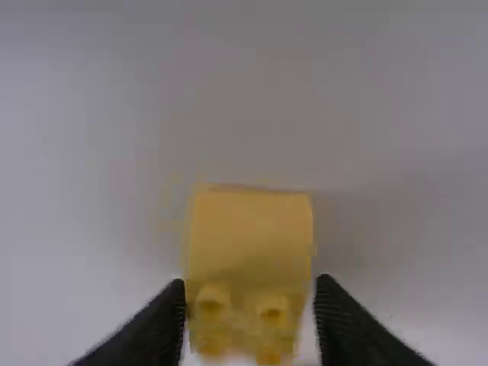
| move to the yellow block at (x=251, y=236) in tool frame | 0 centimetres left / 3 centimetres up / 1 centimetre back. |
